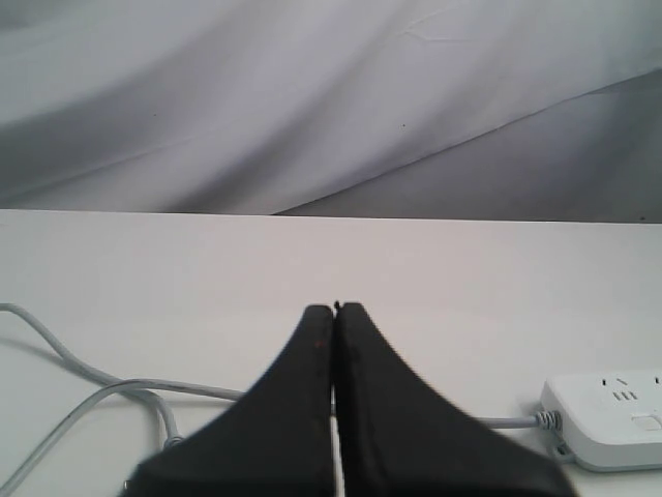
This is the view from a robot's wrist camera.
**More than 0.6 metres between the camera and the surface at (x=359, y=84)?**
Yes.

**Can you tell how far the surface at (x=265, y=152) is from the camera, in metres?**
0.851 metres.

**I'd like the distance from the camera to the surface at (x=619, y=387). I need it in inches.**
14.4 inches.

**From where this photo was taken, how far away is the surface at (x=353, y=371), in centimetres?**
8.6 centimetres.

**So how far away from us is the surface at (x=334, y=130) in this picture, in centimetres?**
85.2 centimetres.

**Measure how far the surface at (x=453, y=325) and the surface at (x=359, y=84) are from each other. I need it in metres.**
0.483 metres.

